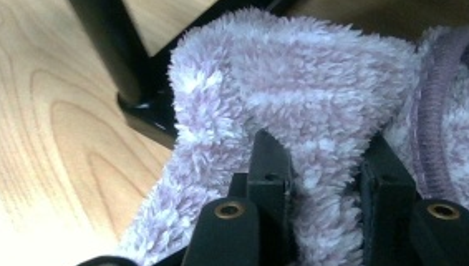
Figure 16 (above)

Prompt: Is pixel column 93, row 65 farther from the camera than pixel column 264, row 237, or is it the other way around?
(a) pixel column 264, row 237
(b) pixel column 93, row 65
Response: (b)

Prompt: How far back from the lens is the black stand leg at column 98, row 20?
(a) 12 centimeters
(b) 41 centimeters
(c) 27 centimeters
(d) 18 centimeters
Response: (a)

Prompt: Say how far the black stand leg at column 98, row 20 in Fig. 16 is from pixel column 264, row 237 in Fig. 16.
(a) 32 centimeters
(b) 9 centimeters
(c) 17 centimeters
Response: (b)

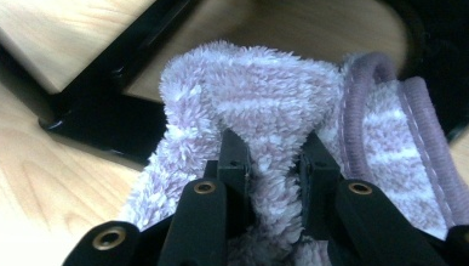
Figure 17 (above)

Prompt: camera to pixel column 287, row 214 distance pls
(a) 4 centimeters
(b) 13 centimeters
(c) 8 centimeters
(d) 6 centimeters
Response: (c)

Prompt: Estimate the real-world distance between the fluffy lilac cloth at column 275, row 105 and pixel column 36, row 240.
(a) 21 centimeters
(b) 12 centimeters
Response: (b)

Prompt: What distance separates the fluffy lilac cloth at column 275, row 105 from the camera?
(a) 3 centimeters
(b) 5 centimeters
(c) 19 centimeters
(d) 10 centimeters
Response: (d)

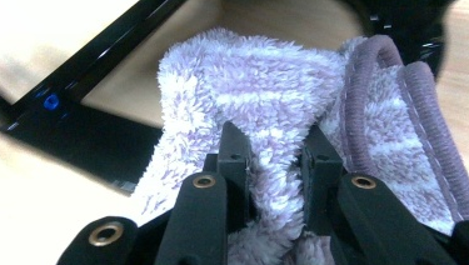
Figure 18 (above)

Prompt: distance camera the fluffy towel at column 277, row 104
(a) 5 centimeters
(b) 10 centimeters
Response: (b)

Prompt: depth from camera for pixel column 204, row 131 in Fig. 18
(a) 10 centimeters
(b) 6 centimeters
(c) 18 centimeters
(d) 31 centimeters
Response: (a)

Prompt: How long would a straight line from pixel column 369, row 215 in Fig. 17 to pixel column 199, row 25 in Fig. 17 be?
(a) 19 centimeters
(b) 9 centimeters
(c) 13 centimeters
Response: (a)

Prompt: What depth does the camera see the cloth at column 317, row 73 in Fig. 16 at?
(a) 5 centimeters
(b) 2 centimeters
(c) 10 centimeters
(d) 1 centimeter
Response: (c)

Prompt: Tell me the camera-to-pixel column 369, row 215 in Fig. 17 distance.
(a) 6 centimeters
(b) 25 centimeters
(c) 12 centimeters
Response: (a)

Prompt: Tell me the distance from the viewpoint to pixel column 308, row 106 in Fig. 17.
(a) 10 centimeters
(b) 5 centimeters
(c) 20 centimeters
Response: (a)

